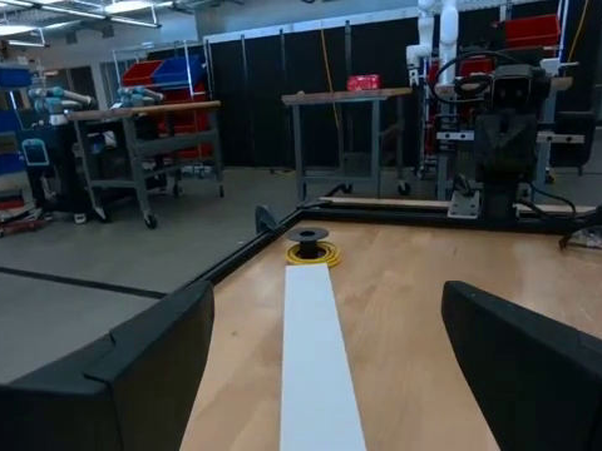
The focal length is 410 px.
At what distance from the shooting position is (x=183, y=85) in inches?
147.28

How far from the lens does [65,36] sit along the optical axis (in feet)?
15.212

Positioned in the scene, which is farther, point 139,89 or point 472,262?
point 139,89

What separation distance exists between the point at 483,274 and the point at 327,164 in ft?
10.594

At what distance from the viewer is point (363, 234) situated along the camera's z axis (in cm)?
64.9

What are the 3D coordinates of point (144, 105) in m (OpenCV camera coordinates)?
(-1.245, -0.954, 3.223)

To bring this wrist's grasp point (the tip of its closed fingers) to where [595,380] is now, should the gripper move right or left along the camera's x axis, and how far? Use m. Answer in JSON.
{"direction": "right", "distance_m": 0.035}

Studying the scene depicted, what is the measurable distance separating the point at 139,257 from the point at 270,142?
82.04 inches

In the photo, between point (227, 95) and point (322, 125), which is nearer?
point (322, 125)

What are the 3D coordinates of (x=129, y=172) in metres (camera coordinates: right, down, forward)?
(-1.344, -0.418, 3.172)

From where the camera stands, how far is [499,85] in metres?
0.506

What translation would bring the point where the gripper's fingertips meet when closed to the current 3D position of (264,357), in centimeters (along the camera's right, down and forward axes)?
(-4.4, 10.2, 26.4)

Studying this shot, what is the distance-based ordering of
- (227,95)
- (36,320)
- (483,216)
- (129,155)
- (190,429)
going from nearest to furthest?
(190,429) → (483,216) → (36,320) → (129,155) → (227,95)

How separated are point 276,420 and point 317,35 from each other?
3.767 m

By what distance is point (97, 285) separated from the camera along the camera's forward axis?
2055mm

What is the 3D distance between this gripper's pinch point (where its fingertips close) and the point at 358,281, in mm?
402

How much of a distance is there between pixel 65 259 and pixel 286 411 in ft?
8.431

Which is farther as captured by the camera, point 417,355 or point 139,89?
point 139,89

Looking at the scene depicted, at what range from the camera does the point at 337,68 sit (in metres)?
3.600

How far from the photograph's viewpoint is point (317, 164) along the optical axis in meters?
3.690

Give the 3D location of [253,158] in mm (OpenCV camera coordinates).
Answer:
(-485, -690, 4193)

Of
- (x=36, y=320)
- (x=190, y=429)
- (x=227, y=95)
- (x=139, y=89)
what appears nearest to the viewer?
(x=190, y=429)

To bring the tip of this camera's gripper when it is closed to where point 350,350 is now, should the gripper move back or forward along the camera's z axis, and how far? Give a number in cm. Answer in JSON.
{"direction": "forward", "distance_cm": 26.5}

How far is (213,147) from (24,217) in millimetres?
1595

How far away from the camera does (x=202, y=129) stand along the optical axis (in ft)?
12.009

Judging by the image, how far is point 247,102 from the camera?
13.172ft

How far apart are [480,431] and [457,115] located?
437 mm
